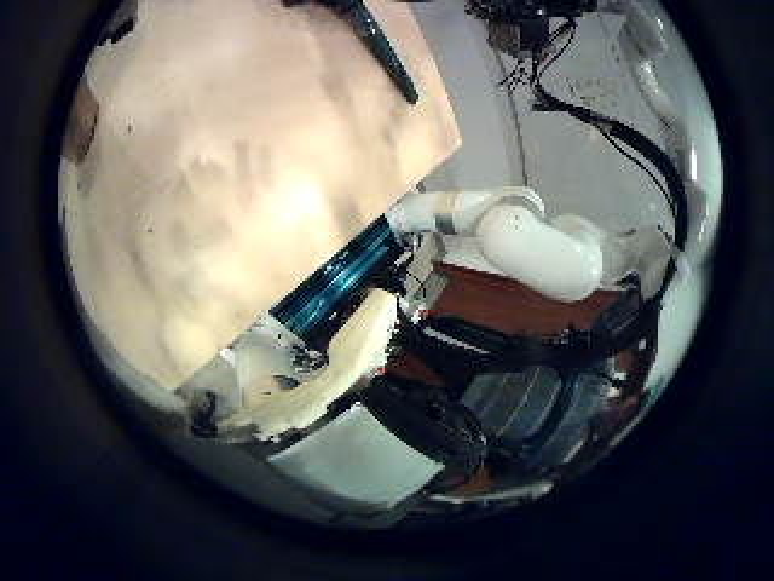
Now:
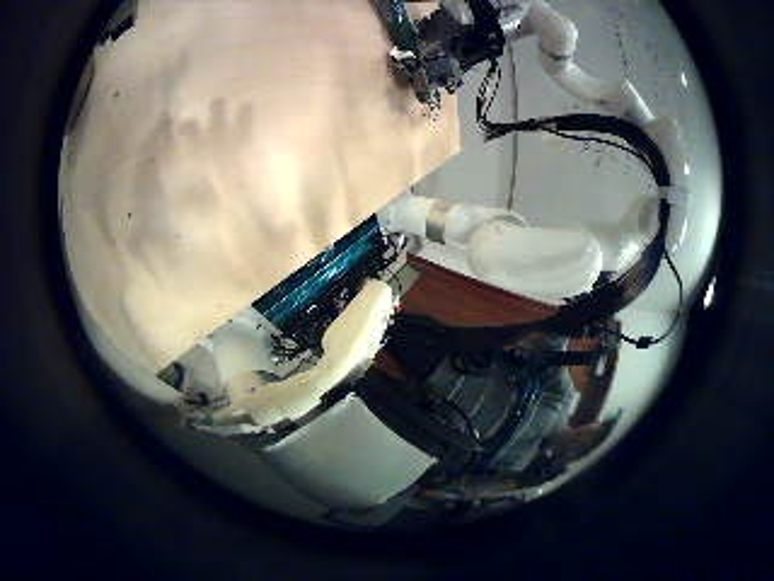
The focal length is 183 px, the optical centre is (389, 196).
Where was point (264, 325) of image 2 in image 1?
[285, 334]
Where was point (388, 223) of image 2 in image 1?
[399, 224]
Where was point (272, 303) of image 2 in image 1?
[292, 313]
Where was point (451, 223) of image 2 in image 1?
[459, 214]
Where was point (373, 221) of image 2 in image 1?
[383, 223]
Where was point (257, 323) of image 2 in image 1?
[277, 332]
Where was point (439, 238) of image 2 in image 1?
[451, 230]
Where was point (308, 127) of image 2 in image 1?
[305, 139]
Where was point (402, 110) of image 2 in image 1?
[393, 113]
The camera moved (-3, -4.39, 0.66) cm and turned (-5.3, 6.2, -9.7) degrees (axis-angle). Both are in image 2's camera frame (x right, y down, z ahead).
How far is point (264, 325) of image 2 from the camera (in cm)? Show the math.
In image 1: (285, 334)
Lens distortion: too large to triangulate
Estimated depth ~ 25.5 cm
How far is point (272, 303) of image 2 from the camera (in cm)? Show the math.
In image 1: (292, 313)
Lens distortion: too large to triangulate
Estimated depth ~ 28.2 cm
